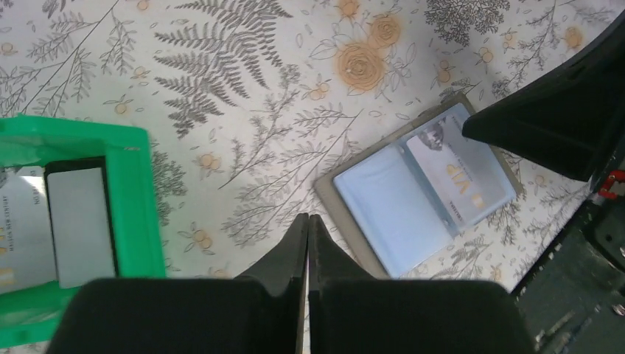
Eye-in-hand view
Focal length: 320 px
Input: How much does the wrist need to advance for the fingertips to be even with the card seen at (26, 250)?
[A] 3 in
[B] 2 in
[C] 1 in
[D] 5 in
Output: C
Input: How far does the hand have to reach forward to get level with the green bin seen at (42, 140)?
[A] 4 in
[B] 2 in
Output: B
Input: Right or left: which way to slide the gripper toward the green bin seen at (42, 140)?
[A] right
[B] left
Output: B
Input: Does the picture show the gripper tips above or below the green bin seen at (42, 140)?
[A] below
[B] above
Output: A
